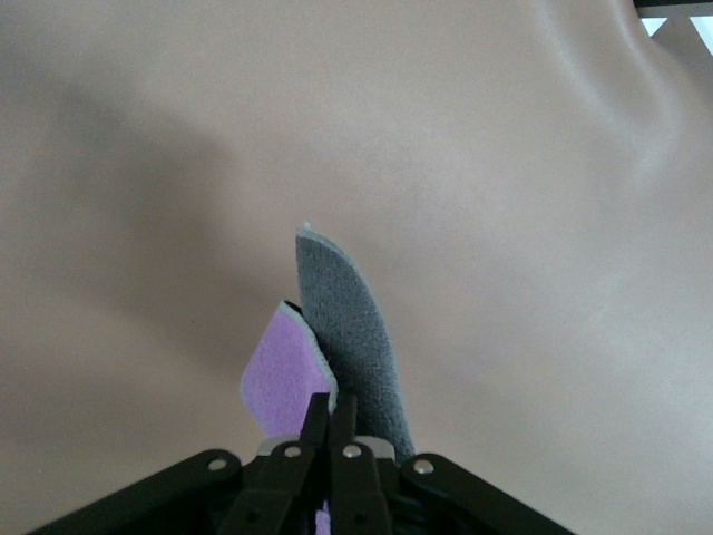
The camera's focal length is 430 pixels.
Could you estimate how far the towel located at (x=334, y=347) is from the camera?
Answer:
Around 18.0 cm.
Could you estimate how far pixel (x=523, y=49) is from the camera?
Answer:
Around 36.3 cm.
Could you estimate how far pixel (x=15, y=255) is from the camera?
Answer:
Around 33.5 cm.
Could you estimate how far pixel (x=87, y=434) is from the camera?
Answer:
Around 42.6 cm.
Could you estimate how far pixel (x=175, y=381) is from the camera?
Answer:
Around 42.4 cm.
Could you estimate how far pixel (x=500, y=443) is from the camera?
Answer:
Around 60.3 cm.
